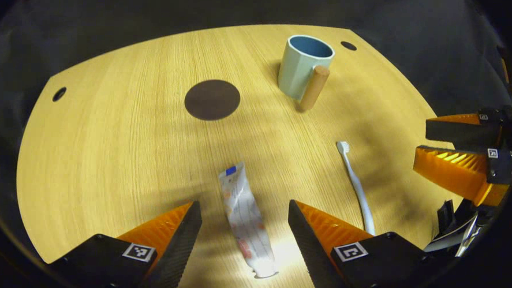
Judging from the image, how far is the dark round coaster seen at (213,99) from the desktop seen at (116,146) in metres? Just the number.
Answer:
0.174
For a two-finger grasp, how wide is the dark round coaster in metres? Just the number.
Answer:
0.089
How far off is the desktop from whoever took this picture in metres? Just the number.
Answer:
0.228
